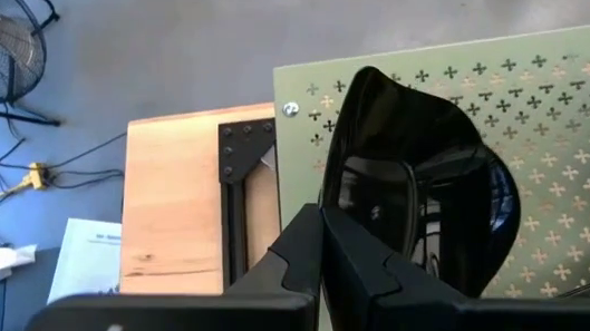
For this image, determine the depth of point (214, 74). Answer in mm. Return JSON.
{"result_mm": 1412}
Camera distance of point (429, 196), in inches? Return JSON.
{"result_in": 6.0}
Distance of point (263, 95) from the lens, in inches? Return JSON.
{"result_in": 53.4}
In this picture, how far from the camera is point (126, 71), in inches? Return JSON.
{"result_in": 58.1}
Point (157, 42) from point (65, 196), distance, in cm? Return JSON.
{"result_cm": 71.2}
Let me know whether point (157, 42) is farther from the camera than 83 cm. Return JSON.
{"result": true}
